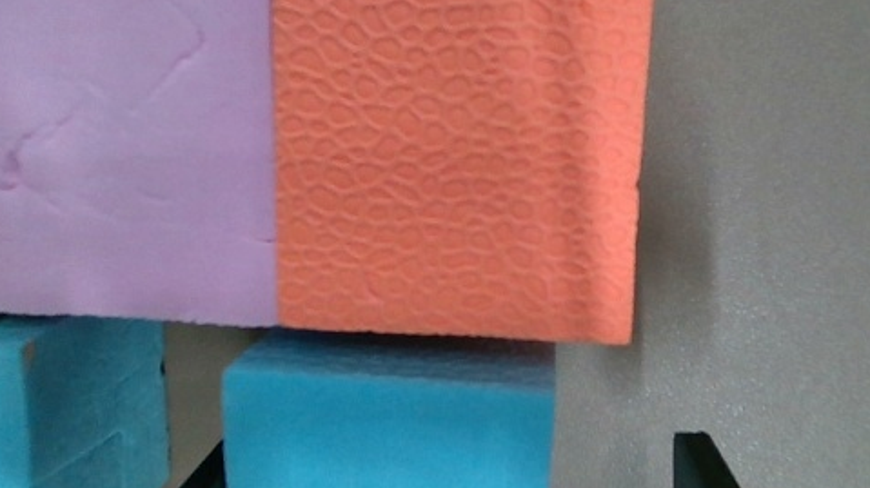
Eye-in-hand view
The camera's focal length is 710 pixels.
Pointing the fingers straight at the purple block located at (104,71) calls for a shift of 0.057 m to the left and 0.084 m up.
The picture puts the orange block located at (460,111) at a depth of 0.110 m.
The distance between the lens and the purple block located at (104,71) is 0.114 m.
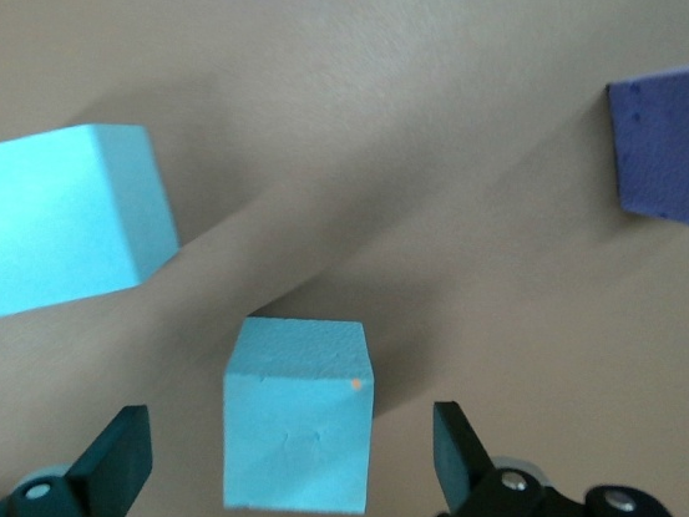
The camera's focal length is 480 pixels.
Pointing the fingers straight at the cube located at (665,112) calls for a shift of 0.146 m to the right and 0.104 m up.
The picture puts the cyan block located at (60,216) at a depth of 0.174 m.
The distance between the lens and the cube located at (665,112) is 0.189 m.
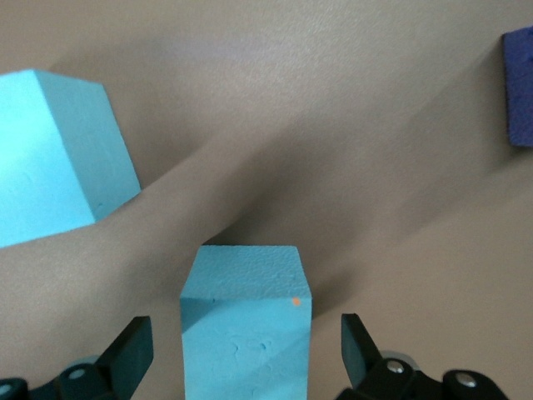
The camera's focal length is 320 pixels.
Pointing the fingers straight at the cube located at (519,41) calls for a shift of 0.137 m to the right and 0.140 m up.
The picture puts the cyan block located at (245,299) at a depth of 0.142 m.
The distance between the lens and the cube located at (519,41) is 0.161 m.
